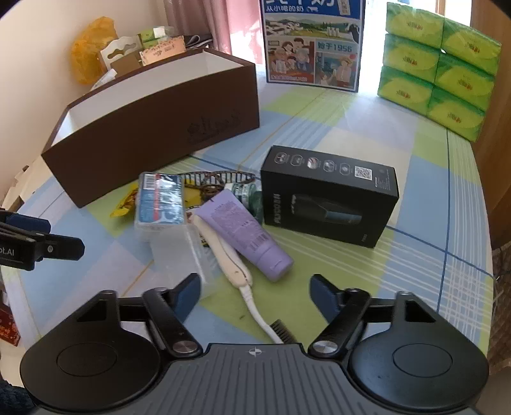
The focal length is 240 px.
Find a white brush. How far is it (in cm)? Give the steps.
Pixel: (230, 261)
Edge pixels: (229, 281), (247, 269)
Size in pixels = √((247 - 229)² + (281 - 269)²) = 22 px
Physical size ≈ 2.0 cm
Distance = focal length × physical size / size in pixels = 240 × 2.0 / 22 = 21.8 cm
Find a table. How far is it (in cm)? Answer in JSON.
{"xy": [415, 178], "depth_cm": 29.1}
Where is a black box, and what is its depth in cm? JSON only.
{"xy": [329, 194], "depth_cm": 20.4}
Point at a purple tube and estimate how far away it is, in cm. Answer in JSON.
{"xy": [246, 232], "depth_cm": 22.4}
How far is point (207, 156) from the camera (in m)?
0.35
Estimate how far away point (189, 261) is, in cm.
21.4
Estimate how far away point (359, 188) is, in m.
0.19
